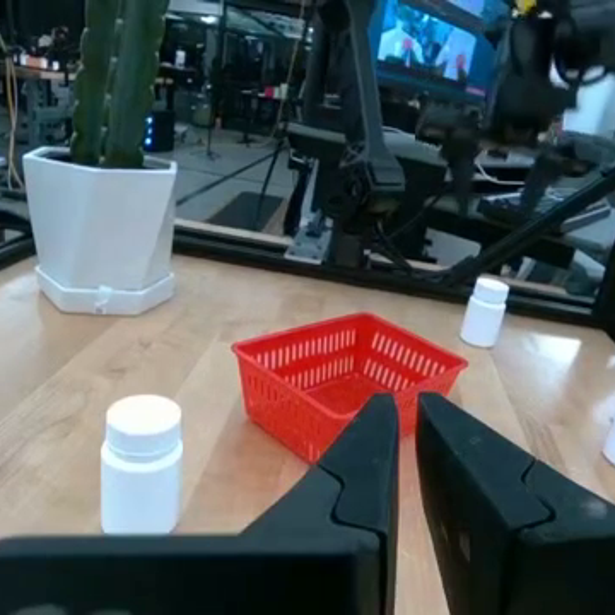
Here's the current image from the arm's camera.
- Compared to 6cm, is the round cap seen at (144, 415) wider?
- no
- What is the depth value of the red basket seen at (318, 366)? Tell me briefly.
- 46.8cm, roughly.
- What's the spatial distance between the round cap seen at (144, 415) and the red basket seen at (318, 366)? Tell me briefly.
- Approximately 20.5cm.
